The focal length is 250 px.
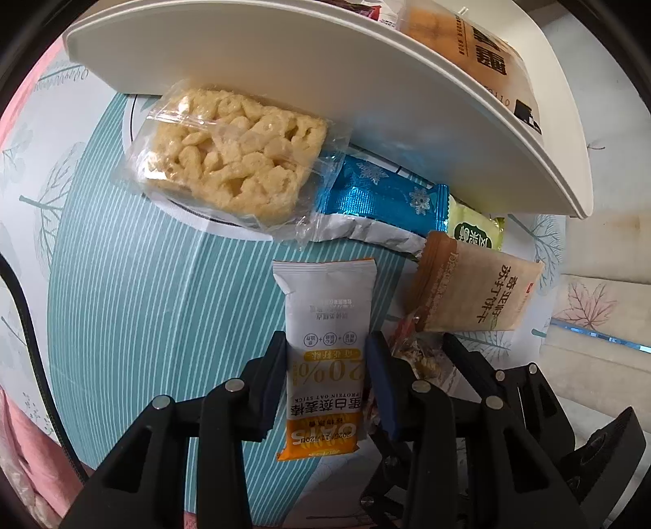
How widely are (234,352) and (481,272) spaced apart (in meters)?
0.148

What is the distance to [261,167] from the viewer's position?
9.9 cm

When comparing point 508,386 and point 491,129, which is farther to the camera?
point 508,386

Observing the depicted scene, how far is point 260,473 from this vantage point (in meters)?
0.138

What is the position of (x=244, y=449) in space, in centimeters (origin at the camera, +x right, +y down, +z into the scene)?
(-5.3, 11.7, 13.4)

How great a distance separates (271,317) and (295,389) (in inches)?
1.58

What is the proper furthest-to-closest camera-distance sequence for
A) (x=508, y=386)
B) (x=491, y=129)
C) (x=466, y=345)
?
(x=466, y=345), (x=508, y=386), (x=491, y=129)

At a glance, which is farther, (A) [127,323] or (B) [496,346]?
(B) [496,346]

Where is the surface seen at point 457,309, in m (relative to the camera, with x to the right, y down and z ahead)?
(0.080, 0.020, 0.136)

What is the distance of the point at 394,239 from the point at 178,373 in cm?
14.4

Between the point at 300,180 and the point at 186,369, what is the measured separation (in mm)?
120

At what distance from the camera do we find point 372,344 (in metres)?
0.107

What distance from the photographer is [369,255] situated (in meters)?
0.141

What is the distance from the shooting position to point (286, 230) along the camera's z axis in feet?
0.385

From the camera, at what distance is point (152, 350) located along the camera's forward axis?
4.64 inches

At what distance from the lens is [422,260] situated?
0.412 ft

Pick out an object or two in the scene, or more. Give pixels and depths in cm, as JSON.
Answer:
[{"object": "oat bar", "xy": [326, 346], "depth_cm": 11.6}]

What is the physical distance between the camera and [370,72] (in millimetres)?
64
